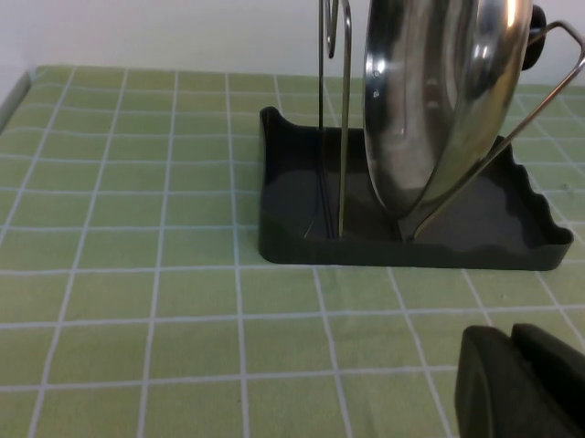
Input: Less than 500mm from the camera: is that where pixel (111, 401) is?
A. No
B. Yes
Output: B
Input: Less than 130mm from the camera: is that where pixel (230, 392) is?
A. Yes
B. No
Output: B
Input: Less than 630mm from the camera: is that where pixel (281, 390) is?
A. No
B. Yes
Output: B
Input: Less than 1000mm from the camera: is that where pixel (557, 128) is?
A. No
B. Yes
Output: B
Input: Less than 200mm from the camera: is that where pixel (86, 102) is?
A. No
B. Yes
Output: A
